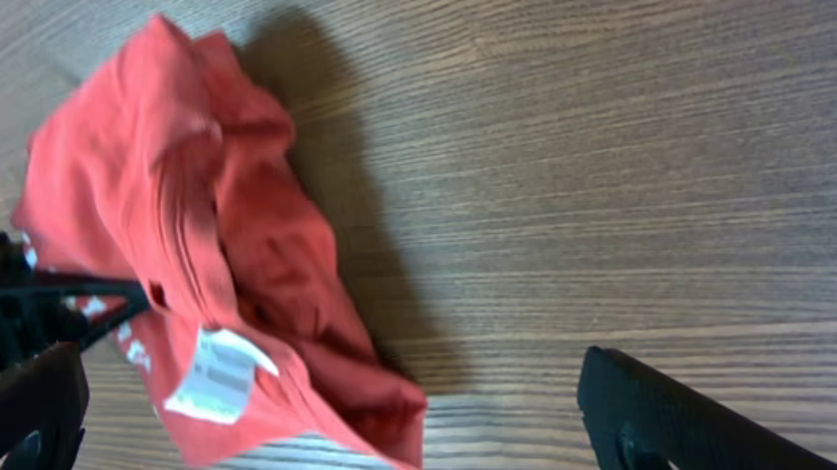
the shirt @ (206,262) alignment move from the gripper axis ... left 6 centimeters, then down 5 centimeters
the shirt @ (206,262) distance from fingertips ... 14 centimeters
